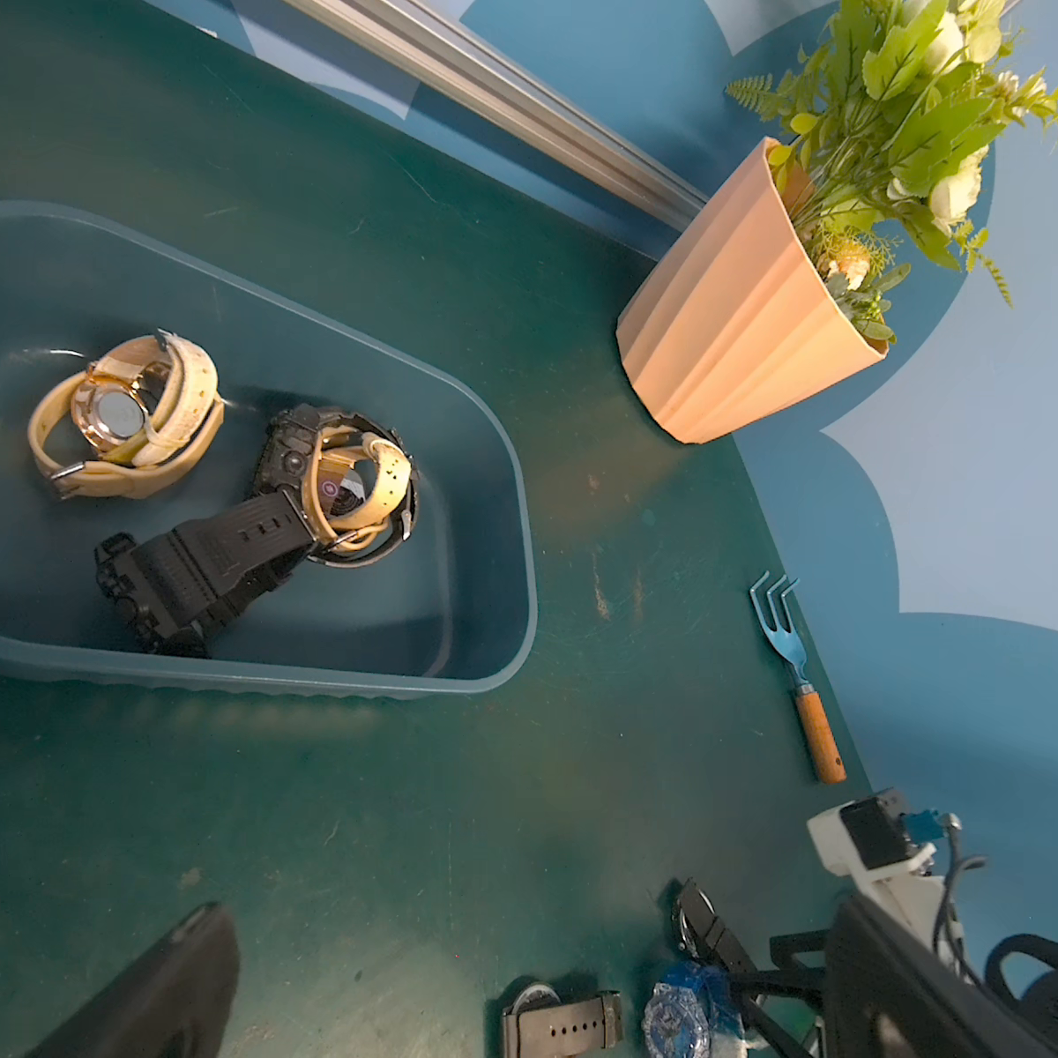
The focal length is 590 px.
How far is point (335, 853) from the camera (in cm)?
26.1
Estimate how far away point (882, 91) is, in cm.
43.0
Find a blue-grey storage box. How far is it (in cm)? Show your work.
Location: (24, 280)
Edge pixels: (138, 682), (268, 292)
Size in pixels = √((268 − 138)² + (682 − 292)²) = 411 px
Real size ≈ 16.1 cm
Distance from the camera = focal length × real size ÷ size in pixels = 590 × 16.1 ÷ 411 = 23.1 cm
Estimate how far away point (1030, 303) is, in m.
0.55
